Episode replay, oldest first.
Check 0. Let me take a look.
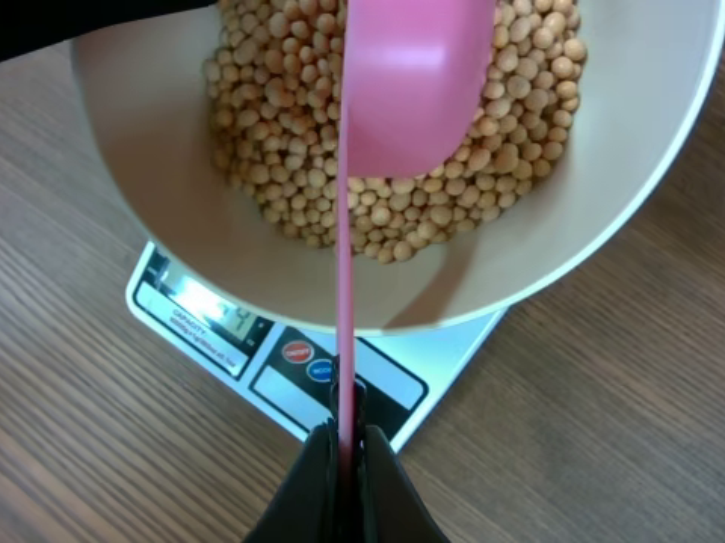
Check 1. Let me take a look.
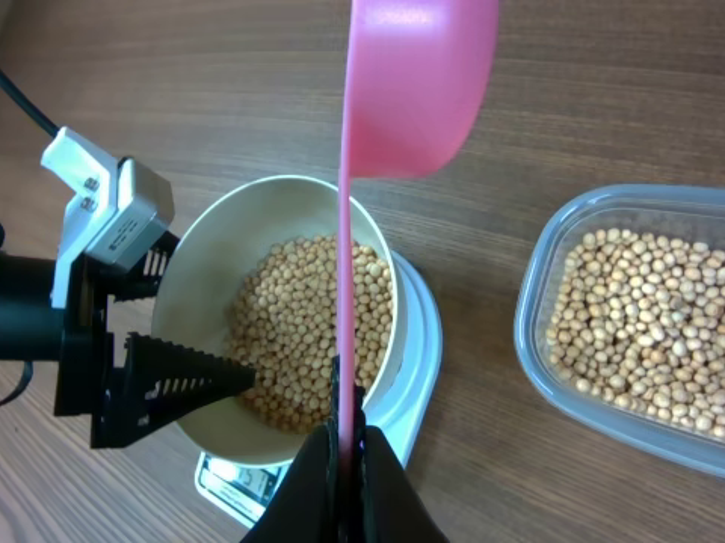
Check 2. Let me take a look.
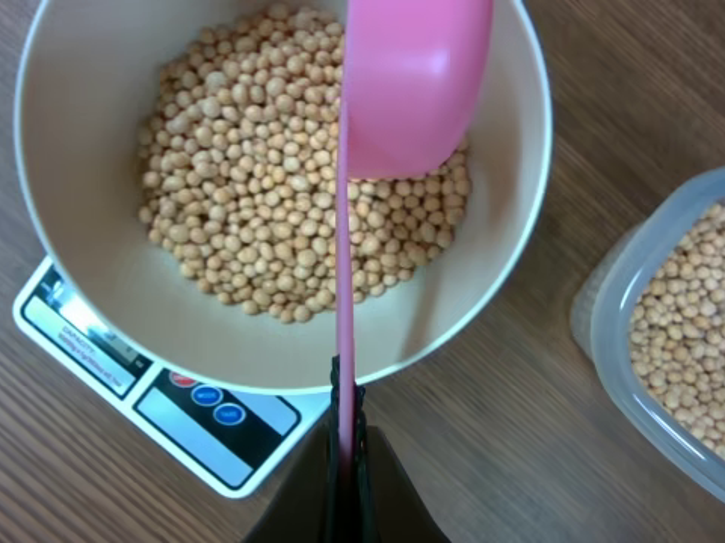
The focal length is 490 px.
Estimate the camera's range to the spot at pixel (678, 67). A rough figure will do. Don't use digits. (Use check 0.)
five inches

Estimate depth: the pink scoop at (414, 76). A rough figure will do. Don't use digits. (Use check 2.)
four inches

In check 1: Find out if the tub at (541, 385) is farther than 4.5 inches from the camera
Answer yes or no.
yes

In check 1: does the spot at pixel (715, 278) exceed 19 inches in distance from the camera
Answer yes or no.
no

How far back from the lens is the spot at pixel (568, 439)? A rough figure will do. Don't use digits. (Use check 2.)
ten inches

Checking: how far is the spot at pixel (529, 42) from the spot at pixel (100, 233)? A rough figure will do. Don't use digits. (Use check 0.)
nine inches

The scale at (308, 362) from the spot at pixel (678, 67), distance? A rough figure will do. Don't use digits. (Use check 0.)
seven inches

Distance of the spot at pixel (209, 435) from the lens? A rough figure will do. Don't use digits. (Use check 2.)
nine inches

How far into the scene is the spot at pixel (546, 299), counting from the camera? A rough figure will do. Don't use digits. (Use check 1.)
ten inches

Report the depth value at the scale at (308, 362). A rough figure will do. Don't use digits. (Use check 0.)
nine inches

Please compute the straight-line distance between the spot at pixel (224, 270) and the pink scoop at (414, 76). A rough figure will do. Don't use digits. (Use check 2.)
five inches

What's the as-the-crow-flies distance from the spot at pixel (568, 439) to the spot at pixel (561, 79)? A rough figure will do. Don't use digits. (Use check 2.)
eight inches

